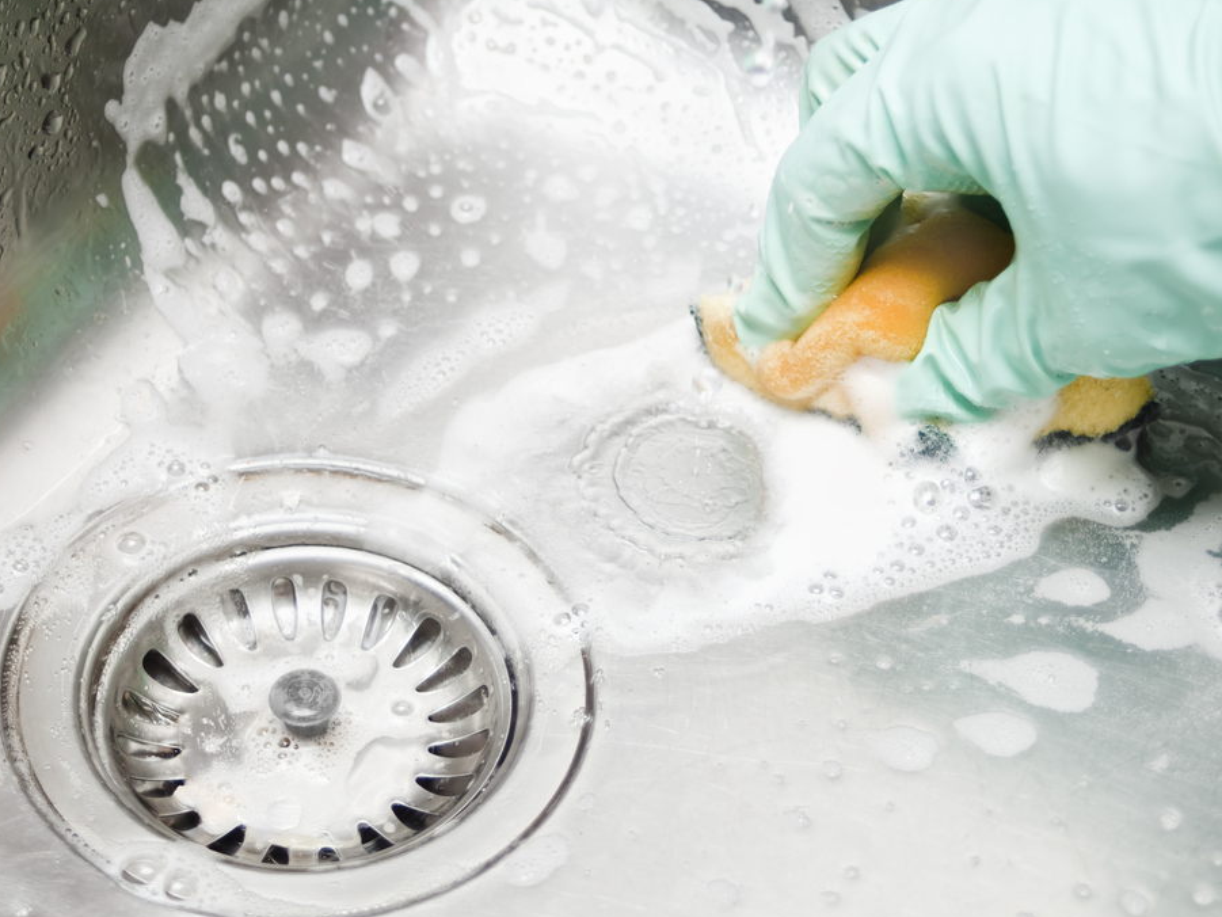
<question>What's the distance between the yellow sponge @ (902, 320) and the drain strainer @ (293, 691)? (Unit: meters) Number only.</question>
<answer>0.138</answer>
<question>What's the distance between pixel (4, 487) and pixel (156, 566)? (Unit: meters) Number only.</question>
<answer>0.036</answer>
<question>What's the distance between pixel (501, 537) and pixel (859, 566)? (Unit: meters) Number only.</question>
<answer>0.073</answer>
